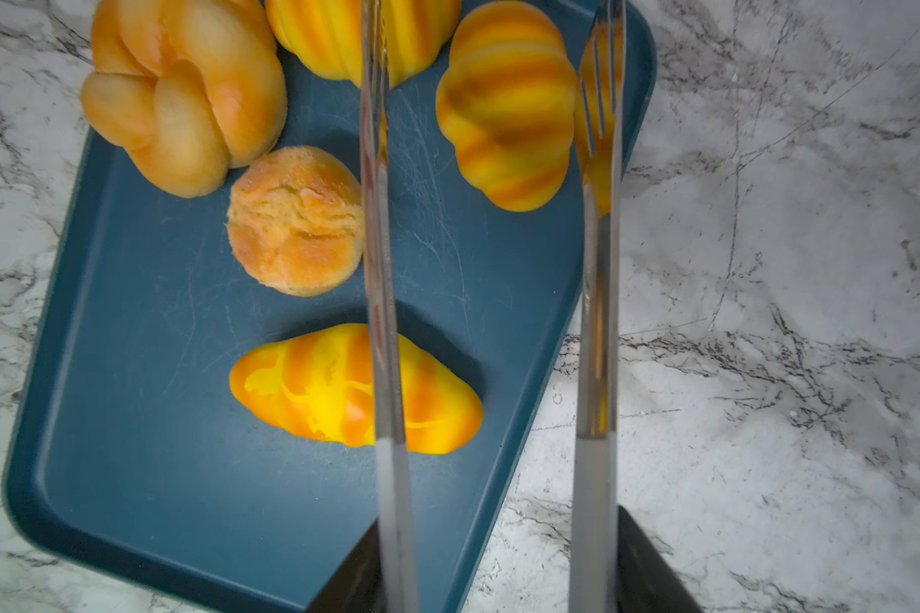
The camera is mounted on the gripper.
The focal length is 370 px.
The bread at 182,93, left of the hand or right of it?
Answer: My answer: left.
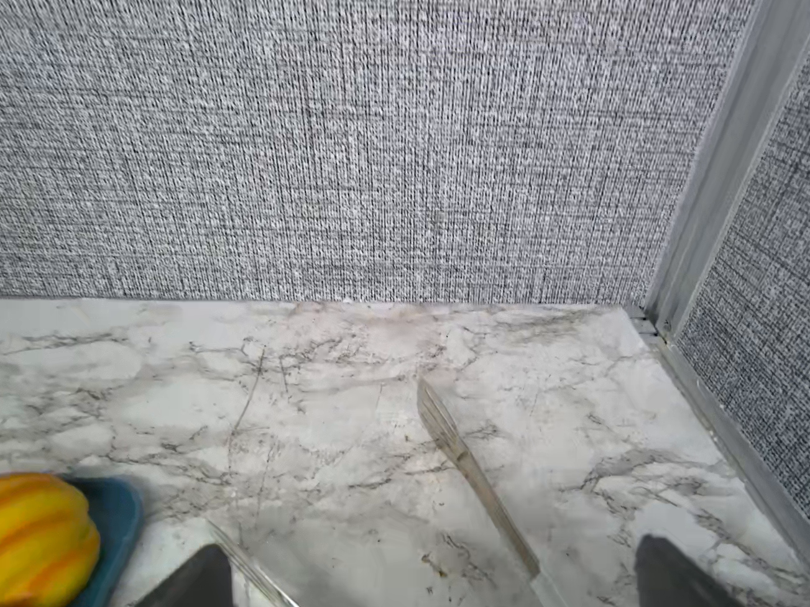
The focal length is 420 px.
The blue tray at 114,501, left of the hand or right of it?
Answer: My answer: left.
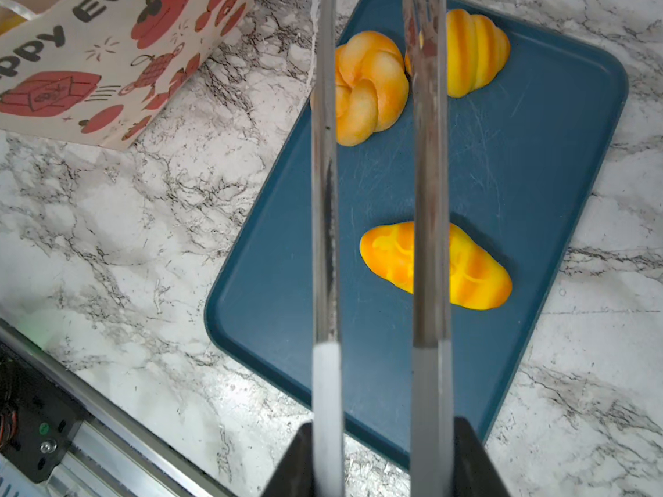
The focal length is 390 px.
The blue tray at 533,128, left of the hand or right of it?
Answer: My answer: right.
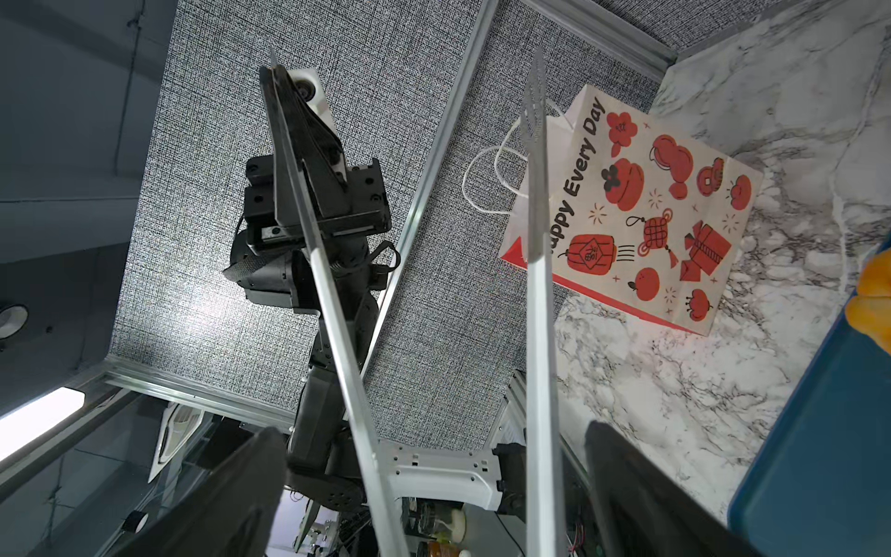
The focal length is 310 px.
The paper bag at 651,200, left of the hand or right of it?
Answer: My answer: right.
